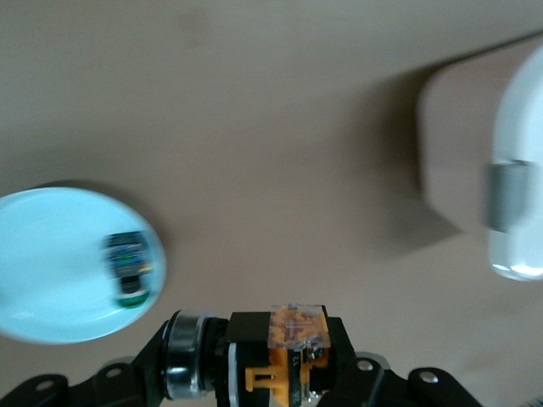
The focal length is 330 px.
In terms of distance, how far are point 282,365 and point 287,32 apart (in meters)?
0.315

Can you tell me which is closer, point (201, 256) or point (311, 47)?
point (311, 47)

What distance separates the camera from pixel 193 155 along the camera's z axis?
0.349 m

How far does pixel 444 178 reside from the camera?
0.380 meters

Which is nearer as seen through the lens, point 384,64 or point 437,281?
point 384,64

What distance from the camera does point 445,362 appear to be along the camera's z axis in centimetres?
61.0

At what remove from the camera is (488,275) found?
0.551 m

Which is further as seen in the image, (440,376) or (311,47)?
(311,47)

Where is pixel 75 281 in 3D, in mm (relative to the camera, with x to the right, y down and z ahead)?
(-219, 81, 359)

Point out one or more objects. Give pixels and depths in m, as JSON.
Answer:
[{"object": "orange switch", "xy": [293, 348], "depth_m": 0.116}]

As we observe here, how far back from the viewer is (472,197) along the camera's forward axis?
0.324 metres

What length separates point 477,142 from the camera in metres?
0.297

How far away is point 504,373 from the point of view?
683 millimetres

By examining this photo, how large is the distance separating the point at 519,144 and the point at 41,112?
16.28 inches

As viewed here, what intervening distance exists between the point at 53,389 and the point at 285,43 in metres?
0.332

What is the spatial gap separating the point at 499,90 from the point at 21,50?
15.77 inches

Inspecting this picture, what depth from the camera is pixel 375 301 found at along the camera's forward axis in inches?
19.72

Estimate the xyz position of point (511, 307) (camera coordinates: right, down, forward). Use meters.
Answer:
(0.438, 0.185, 0.602)
